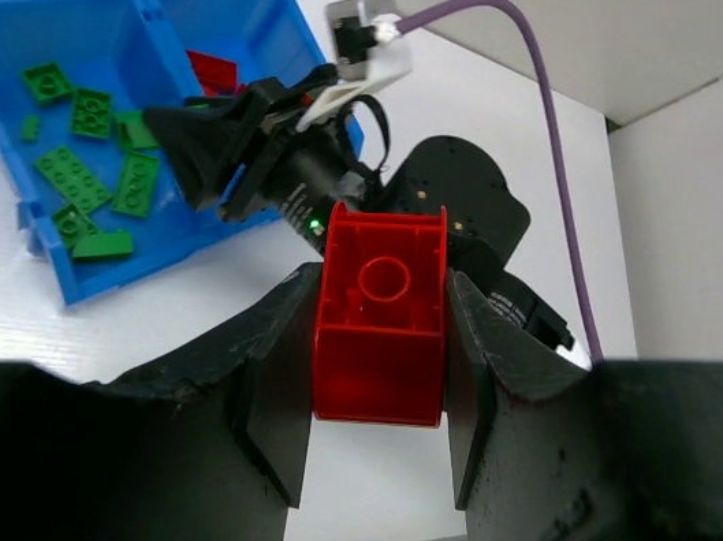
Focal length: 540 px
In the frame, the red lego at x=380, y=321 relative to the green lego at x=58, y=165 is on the right.
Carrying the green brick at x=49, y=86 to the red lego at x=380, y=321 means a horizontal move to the right in the frame.
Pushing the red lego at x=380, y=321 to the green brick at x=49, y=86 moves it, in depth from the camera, farther
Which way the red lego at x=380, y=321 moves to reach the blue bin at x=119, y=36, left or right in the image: left.
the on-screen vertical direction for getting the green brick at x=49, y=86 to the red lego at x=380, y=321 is down
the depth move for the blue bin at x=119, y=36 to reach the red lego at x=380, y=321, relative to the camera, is closer
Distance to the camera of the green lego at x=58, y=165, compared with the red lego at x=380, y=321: farther.
